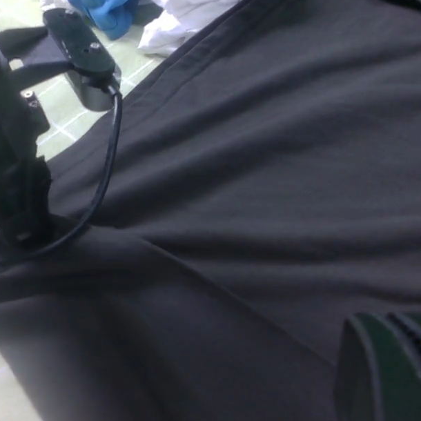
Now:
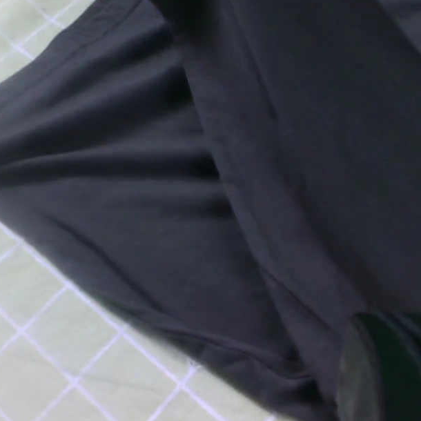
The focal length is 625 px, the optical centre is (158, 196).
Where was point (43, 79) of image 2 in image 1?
[84, 160]
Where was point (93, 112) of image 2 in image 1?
[131, 194]
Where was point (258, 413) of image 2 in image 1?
out of view
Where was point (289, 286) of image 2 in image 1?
[322, 374]
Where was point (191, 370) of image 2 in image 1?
out of view
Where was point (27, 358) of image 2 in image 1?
out of view
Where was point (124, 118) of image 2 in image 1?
[161, 200]
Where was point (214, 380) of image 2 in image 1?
out of view
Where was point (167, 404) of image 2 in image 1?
out of view
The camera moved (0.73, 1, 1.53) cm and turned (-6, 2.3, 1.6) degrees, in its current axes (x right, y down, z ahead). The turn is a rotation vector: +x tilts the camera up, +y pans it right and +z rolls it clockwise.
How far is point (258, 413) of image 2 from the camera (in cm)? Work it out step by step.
Match in image 1: out of view, so can't triangulate
Depth: about 33.5 cm
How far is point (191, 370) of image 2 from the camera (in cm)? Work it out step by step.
Match in image 1: out of view, so can't triangulate
Depth: about 35.1 cm
